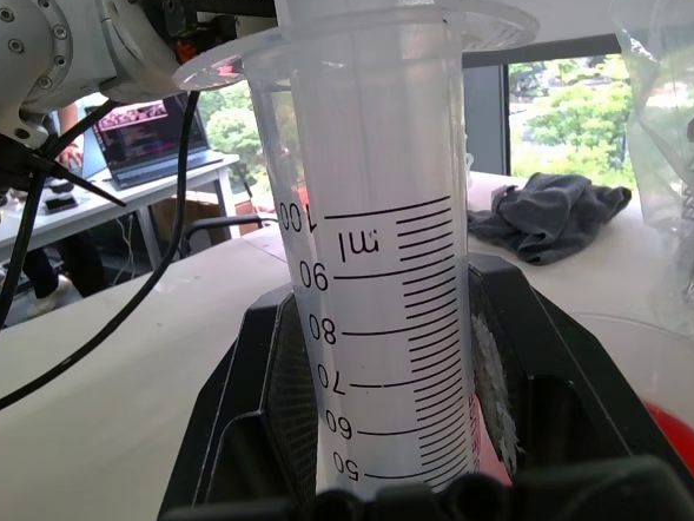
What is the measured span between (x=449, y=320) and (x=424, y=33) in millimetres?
46

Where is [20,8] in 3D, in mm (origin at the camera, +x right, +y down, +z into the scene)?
(-133, -103, 188)

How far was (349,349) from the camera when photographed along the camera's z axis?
3.13 inches

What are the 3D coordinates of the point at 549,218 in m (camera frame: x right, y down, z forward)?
(0.215, -0.044, 0.496)

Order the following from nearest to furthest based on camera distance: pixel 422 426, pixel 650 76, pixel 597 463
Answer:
pixel 597 463
pixel 422 426
pixel 650 76

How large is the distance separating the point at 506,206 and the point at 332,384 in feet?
1.536

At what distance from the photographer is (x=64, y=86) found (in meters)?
0.208

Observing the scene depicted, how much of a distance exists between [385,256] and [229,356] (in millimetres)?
29

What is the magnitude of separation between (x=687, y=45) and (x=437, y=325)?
34.4 centimetres

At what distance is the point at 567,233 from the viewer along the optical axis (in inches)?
19.52

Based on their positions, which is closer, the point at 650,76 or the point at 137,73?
the point at 137,73

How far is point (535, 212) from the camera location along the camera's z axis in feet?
1.634

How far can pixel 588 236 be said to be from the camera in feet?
1.627

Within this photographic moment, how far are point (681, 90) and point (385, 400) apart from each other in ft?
1.113

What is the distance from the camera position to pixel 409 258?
7.5cm

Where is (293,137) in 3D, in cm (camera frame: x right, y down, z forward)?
(-0.8, -1.9, 7.3)

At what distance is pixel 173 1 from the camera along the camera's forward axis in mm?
150

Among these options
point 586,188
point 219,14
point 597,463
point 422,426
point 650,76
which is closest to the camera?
point 597,463

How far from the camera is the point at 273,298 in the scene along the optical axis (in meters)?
0.085

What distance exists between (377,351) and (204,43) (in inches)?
5.17

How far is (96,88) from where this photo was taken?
217 mm

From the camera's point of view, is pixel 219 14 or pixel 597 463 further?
pixel 219 14

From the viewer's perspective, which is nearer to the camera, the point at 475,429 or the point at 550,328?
the point at 550,328
